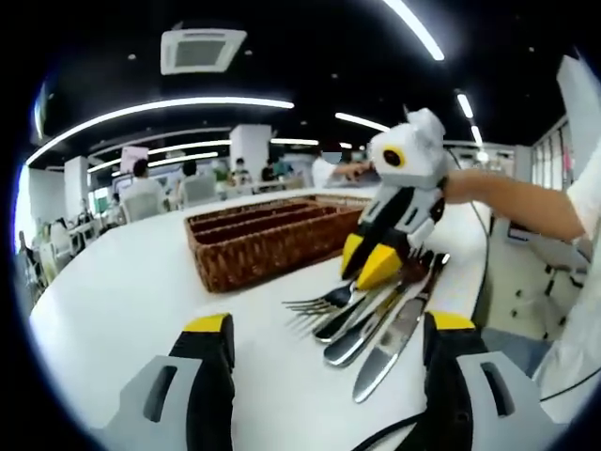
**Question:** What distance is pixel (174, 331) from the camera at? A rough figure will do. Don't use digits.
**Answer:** Twelve centimetres

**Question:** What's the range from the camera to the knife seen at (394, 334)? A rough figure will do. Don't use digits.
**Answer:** Twelve centimetres

